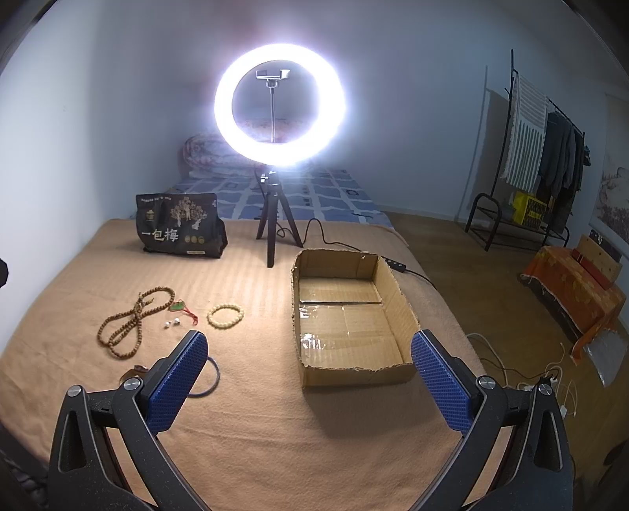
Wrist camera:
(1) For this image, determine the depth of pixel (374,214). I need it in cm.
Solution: 90.6 cm
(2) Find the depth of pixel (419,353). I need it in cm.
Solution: 9.6 cm
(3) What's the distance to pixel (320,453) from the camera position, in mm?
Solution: 215 mm
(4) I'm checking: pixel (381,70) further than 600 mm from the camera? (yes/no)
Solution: Yes
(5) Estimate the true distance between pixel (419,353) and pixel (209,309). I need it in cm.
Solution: 37.9 cm
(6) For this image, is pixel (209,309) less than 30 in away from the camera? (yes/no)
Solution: Yes
